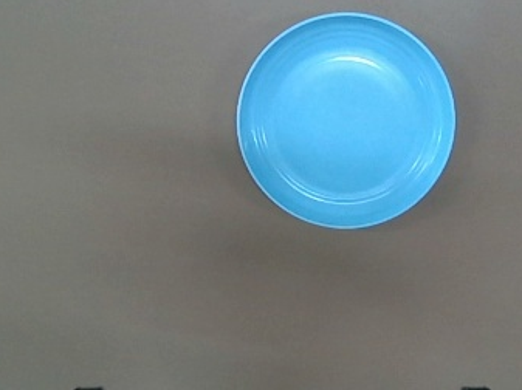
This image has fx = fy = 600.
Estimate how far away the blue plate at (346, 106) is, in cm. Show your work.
Physical size ≈ 19.5 cm
Edges: (269, 196), (422, 44)
Size in pixels = √((422 − 269)² + (196 − 44)²) = 216 px
Depth = focal length × physical size / size in pixels = 600 × 19.5 / 216 = 54.2 cm
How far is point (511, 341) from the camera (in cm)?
61.8
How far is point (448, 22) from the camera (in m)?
0.544
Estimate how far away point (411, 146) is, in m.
0.560
